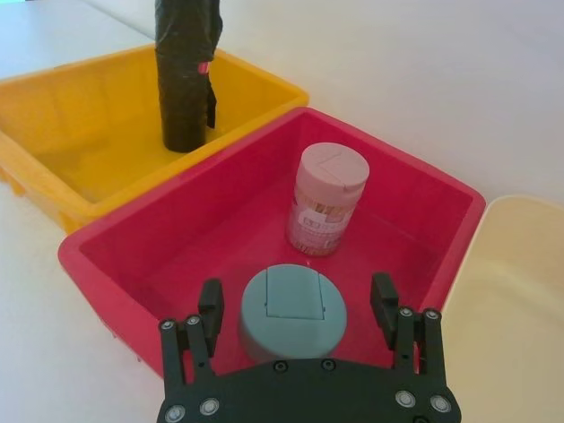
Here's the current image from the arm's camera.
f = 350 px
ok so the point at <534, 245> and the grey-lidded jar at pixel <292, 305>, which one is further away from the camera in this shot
the point at <534, 245>

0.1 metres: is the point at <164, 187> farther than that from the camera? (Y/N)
Y

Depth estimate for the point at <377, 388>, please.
0.101 metres

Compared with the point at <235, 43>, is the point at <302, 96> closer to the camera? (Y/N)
Y

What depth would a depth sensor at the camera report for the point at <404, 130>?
0.379 metres

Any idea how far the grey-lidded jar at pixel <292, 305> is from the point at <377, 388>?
0.061 metres

